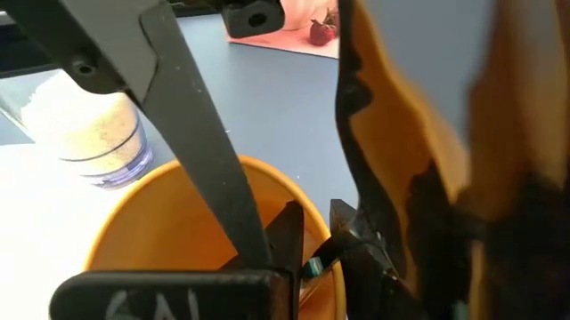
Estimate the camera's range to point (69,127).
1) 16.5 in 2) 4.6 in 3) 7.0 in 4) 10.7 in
3
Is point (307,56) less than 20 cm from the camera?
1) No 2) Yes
1
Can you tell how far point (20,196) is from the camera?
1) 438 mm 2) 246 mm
2
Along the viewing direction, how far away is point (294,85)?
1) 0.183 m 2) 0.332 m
2
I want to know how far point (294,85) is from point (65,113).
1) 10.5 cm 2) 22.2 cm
2
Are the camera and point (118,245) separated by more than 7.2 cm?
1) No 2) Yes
2
